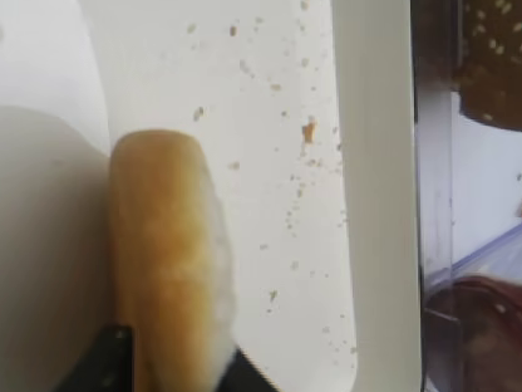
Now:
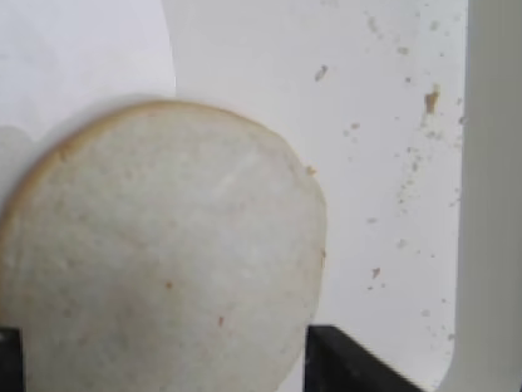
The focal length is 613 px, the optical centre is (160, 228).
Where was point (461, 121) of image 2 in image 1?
[339, 148]
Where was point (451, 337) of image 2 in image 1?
[353, 350]
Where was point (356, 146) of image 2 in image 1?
[241, 178]
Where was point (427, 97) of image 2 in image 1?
[304, 128]
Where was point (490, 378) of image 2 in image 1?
[391, 387]
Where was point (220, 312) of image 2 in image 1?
hidden
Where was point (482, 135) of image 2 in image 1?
[359, 160]
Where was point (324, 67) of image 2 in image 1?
[201, 108]
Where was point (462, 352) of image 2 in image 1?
[365, 364]
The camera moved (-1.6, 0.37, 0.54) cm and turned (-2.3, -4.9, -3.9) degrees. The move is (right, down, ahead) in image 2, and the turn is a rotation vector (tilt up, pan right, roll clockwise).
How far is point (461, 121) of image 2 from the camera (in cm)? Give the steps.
Match in image 1: (339, 148)
Lens distortion: small
Without the rotation = (339, 148) rotated by (2.3, 4.9, 3.9) degrees = (405, 135)
Parallax in x = 405 - 461 = -56 px
Pixels from centre = 405 - 160 = 245 px
Depth = (focal length * move right - pixels from centre * move ahead) / parallax = (613 * (-1.6) - 245 * 0.54) / (-56) = (-980.8 - 132.3) / (-56) = -1113.1 / (-56) = 19.9 cm
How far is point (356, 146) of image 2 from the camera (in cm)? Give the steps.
Match in image 1: (241, 178)
Lens distortion: small
Without the rotation = (241, 178) rotated by (2.3, 4.9, 3.9) degrees = (300, 160)
Parallax in x = 300 - 356 = -56 px
Pixels from centre = 300 - 160 = 140 px
Depth = (focal length * move right - pixels from centre * move ahead) / parallax = (613 * (-1.6) - 140 * 0.54) / (-56) = (-980.8 - 75.6) / (-56) = -1056.4 / (-56) = 18.9 cm
